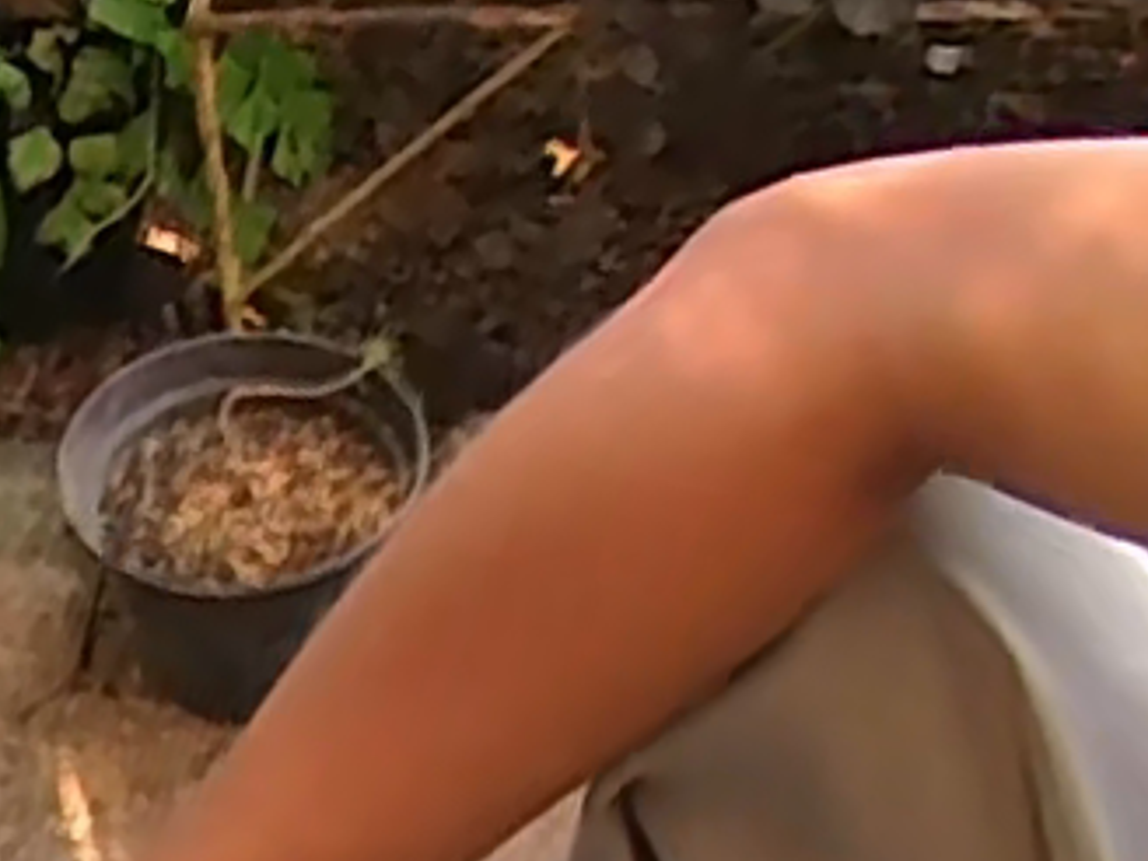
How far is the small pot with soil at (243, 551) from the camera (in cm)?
99.6
